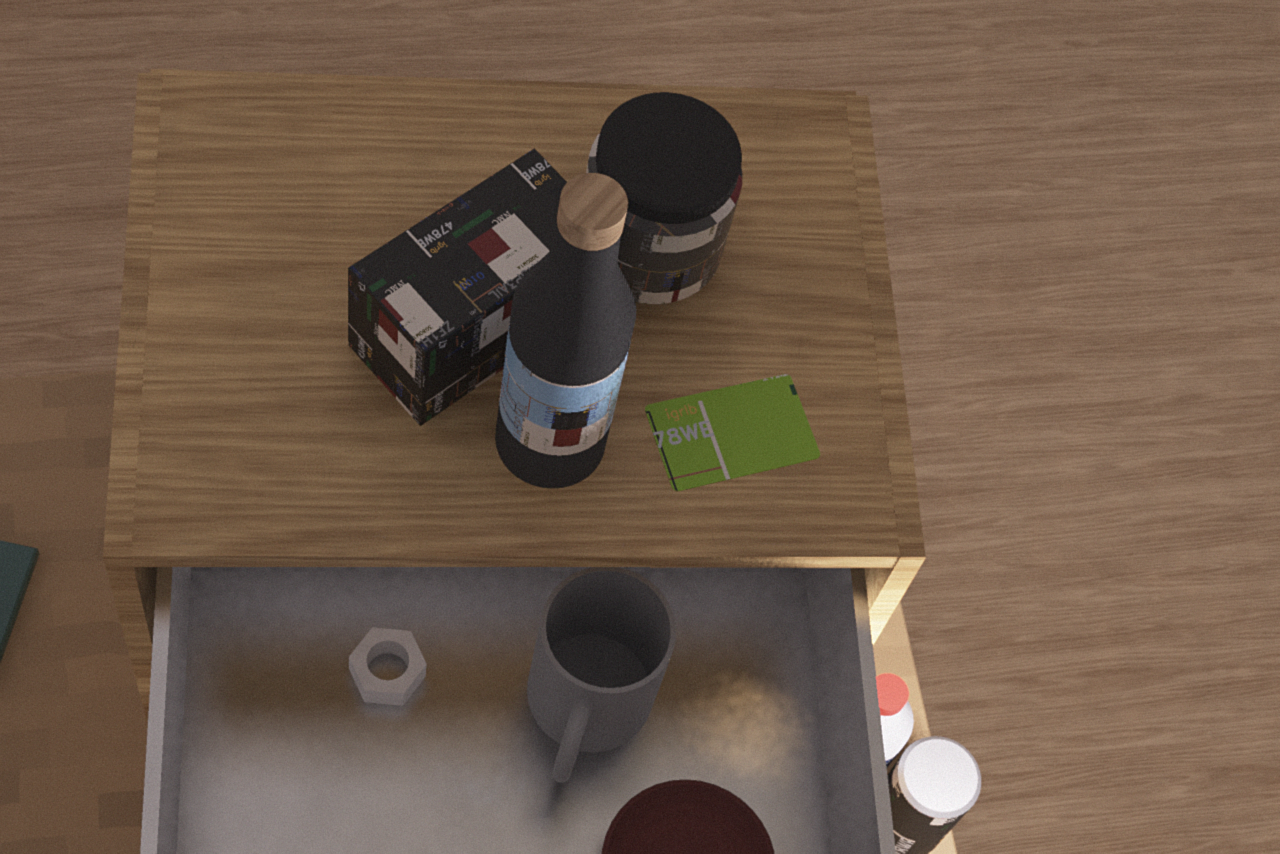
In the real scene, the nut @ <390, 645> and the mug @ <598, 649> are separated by 12.2 centimetres, point to point.
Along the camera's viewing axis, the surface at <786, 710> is 122.2 centimetres out.
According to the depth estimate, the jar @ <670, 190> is 108.3 centimetres from the camera.
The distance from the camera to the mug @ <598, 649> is 122.1 centimetres.
